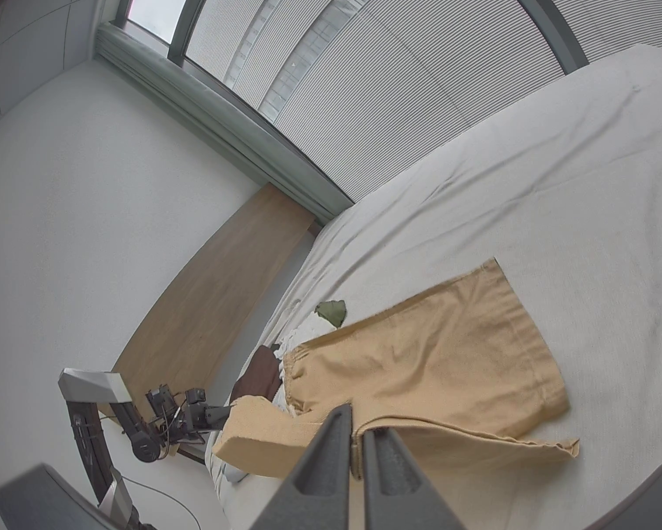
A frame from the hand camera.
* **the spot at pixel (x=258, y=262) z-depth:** 119.6 centimetres.
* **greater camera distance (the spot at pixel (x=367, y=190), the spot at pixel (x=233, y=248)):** The spot at pixel (x=367, y=190).
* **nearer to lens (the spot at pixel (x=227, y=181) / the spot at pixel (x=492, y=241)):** The spot at pixel (x=492, y=241).
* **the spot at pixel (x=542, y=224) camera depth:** 25.5 centimetres.
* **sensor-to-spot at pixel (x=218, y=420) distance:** 35.1 centimetres.
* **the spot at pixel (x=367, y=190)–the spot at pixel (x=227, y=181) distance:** 86.3 centimetres.
